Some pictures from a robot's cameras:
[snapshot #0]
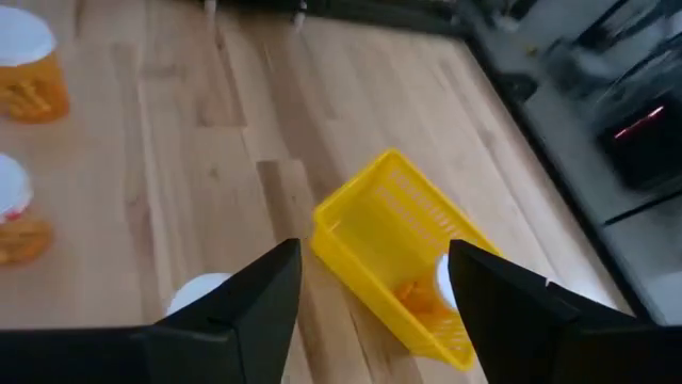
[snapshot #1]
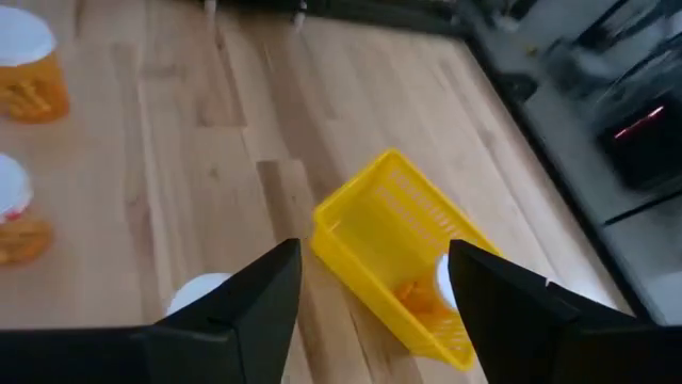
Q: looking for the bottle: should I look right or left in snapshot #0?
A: left
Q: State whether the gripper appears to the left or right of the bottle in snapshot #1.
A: right
